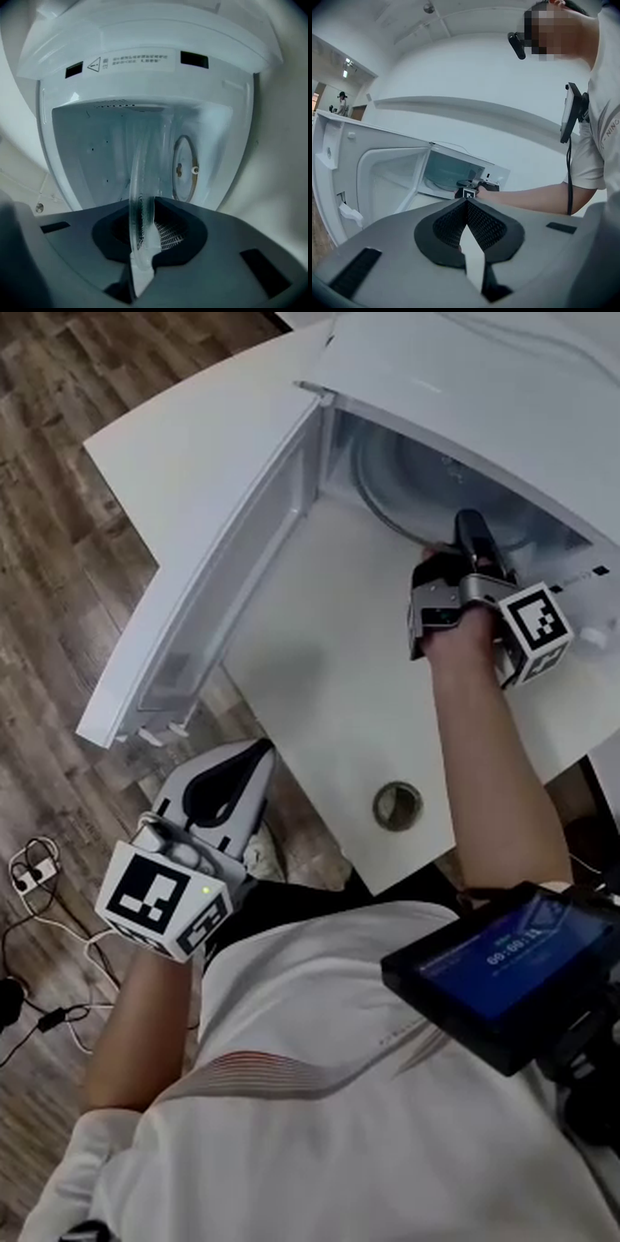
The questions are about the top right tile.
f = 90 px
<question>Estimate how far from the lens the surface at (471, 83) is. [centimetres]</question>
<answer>About 74.1 cm from the camera.</answer>
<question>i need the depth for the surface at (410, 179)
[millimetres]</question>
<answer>289 mm, roughly.</answer>
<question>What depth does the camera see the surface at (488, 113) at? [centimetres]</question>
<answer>I'd estimate 83.2 cm.</answer>
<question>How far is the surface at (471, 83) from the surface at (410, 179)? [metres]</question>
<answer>~0.929 m</answer>
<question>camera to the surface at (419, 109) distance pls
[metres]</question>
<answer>1.098 m or so.</answer>
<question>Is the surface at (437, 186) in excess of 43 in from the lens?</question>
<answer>no</answer>
